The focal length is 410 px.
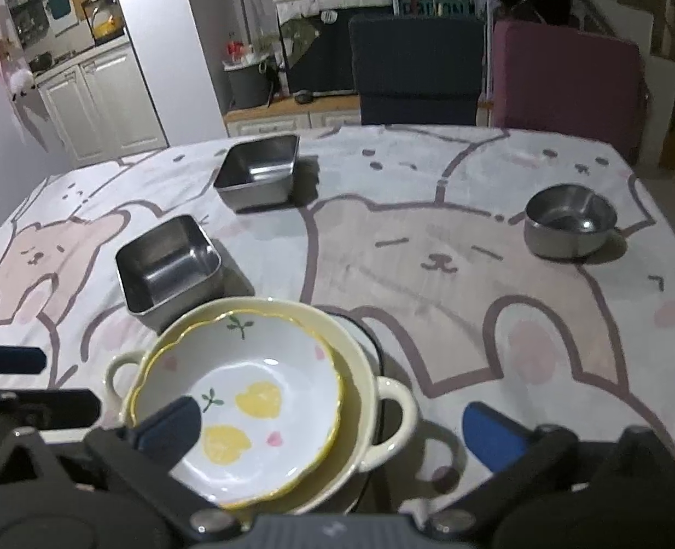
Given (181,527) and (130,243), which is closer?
(181,527)

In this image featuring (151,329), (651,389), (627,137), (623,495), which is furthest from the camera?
(627,137)

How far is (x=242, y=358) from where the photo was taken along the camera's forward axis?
0.306 meters

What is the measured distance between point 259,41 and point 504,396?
2477 mm

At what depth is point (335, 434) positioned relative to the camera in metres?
0.222

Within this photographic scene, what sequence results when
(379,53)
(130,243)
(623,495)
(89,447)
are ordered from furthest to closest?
(379,53) → (130,243) → (89,447) → (623,495)

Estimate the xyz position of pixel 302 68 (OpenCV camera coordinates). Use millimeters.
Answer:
(-190, -1141, 2034)

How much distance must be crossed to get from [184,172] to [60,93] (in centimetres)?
246.8

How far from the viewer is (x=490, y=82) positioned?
1763mm

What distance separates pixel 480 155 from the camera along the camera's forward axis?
1.779ft

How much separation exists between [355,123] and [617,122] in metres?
1.408

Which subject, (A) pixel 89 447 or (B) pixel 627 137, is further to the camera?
(B) pixel 627 137

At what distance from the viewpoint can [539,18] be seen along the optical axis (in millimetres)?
1473

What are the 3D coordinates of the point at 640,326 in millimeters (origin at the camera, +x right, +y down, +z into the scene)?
(288, 42, 305)

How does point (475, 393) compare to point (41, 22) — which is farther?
point (41, 22)

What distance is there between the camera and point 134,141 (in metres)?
2.396

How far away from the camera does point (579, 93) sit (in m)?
1.525

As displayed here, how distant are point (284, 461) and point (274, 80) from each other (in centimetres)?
233.0

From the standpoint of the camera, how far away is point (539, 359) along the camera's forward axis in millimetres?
303

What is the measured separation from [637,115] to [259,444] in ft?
7.483

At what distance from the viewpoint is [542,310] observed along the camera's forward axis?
33.9 centimetres

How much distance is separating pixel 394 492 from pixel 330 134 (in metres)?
0.547

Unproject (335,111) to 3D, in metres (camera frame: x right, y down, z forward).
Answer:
(-0.012, -0.890, 2.095)
